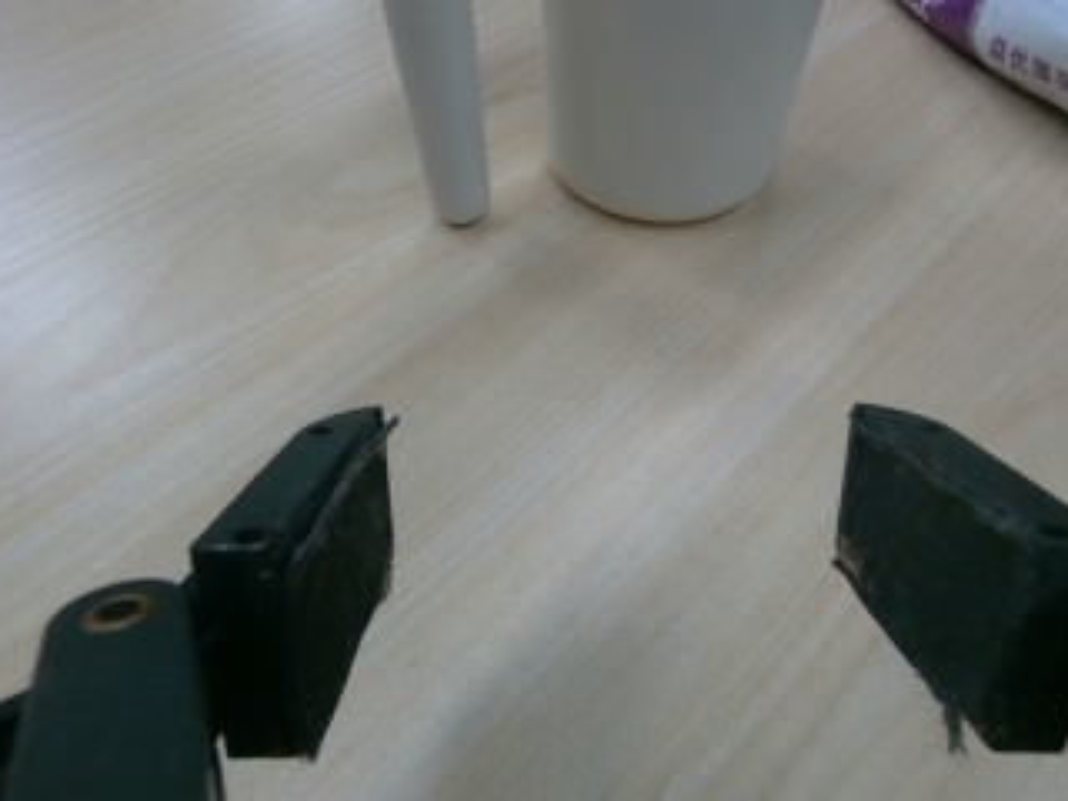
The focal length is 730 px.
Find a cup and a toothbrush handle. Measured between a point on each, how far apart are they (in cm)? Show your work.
Cup: at (682, 101), depth ≈ 18.1 cm
Toothbrush handle: at (435, 101), depth ≈ 17.8 cm
Difference in the image plane ≈ 6.1 cm
Depth difference = 18.1 - 17.8 = 0.3 cm
Straight-line distance = sqrt(difference in the image plane^2 + depth difference^2) = sqrt(6.1^2 + 0.3^2) = 6.1 cm
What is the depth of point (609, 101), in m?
0.186
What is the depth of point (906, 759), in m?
0.127
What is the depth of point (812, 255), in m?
0.205
